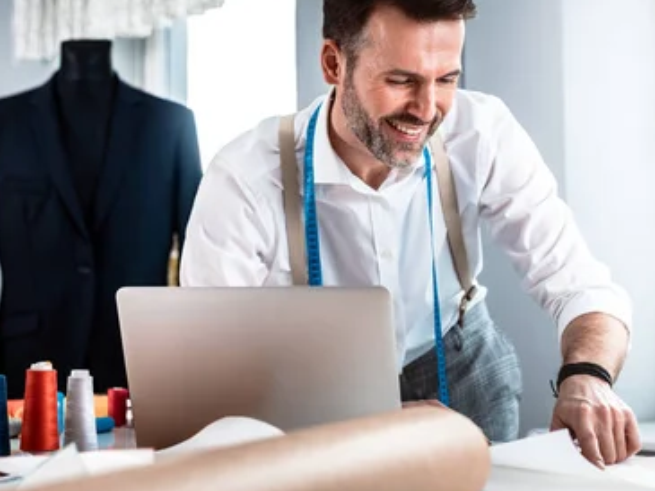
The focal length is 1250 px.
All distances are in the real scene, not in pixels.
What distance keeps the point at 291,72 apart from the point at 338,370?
2745 mm

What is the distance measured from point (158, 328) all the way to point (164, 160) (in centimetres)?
200

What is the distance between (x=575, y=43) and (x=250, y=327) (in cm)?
188

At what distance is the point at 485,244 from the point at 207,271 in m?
1.28

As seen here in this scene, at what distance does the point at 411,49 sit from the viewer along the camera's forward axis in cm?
187

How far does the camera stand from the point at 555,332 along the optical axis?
2950 millimetres

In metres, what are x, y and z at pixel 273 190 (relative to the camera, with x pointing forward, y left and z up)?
(2.03, 0.09, 0.09)

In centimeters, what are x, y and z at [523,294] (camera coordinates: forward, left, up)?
(300, -46, -12)

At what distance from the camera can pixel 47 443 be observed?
5.18 ft

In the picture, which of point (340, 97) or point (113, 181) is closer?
point (340, 97)

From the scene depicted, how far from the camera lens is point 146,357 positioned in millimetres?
1350

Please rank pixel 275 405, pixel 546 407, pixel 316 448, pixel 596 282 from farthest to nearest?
pixel 546 407, pixel 596 282, pixel 275 405, pixel 316 448

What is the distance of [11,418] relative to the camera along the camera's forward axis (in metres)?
1.80

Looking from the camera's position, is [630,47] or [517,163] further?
[630,47]

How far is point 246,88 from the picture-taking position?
4137mm

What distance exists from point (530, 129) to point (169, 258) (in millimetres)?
1058

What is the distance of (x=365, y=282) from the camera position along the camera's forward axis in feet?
6.91

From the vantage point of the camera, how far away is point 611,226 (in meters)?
2.98

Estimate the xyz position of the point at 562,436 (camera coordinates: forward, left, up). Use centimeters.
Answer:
(118, -22, -18)

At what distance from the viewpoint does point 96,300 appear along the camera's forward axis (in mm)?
3278

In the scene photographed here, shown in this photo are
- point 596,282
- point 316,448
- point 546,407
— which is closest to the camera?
point 316,448

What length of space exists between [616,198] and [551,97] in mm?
286

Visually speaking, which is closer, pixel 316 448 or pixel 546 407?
pixel 316 448
